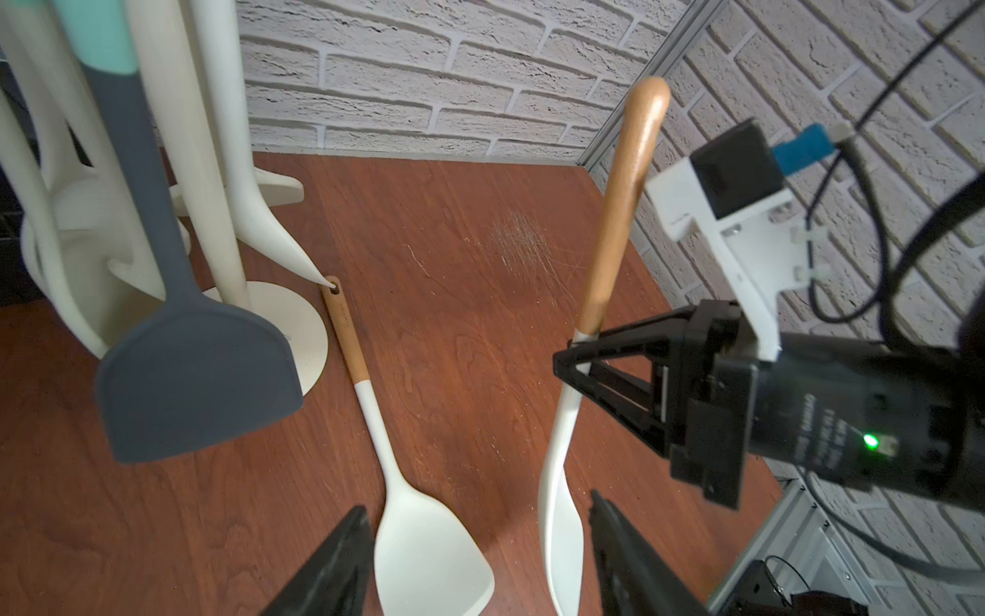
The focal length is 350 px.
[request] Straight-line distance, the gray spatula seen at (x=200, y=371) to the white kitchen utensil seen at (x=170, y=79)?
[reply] around 13.4 centimetres
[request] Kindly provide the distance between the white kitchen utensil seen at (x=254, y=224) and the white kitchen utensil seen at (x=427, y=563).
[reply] around 29.8 centimetres
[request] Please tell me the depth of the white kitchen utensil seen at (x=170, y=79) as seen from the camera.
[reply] around 13.9 centimetres
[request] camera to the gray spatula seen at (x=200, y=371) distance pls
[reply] around 19.4 centimetres
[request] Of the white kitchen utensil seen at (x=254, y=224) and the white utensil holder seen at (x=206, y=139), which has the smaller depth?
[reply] the white utensil holder
